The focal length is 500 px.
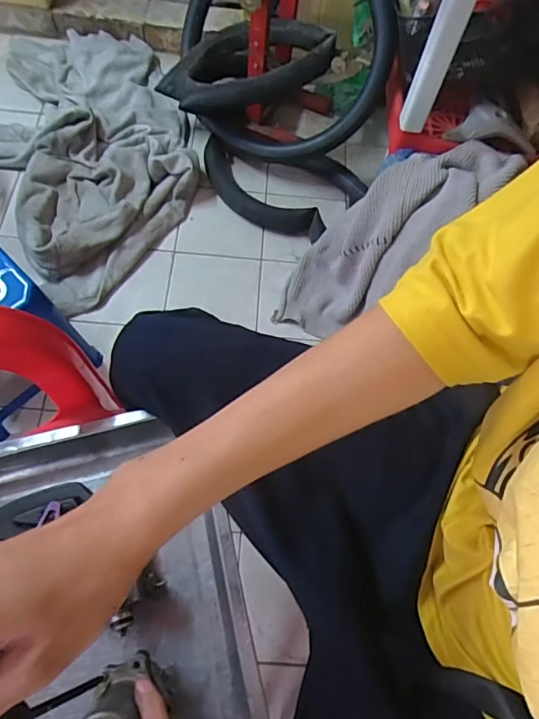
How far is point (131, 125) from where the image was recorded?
126.4 cm

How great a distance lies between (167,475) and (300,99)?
137.5 centimetres

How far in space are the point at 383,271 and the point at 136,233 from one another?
58.3 centimetres

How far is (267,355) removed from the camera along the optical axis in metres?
0.472

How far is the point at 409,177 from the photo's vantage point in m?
0.910

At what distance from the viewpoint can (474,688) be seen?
14.78 inches

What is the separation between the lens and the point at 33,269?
1.101m

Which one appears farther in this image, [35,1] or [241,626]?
[35,1]

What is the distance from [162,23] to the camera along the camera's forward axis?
144.7 cm

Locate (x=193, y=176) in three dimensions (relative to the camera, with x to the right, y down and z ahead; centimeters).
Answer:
(-18.2, -43.7, 118.1)

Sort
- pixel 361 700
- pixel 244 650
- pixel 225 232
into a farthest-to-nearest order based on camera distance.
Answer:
1. pixel 225 232
2. pixel 244 650
3. pixel 361 700

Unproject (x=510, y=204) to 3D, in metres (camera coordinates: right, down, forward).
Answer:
(0.135, -0.087, 0.280)

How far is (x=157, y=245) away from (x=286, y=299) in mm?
332

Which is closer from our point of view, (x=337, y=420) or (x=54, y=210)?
(x=337, y=420)

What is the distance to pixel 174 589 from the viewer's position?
1.575 feet

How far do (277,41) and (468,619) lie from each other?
129.9cm

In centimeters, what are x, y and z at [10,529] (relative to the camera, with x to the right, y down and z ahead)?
(-26.1, 17.1, 49.5)

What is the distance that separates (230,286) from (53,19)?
1.015 meters

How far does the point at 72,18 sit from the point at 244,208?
2.746 feet

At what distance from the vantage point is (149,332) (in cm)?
47.5

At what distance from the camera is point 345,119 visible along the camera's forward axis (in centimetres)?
112.9

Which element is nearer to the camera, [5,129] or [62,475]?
[62,475]

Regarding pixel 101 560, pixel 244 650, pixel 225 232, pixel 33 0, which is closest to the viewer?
pixel 101 560
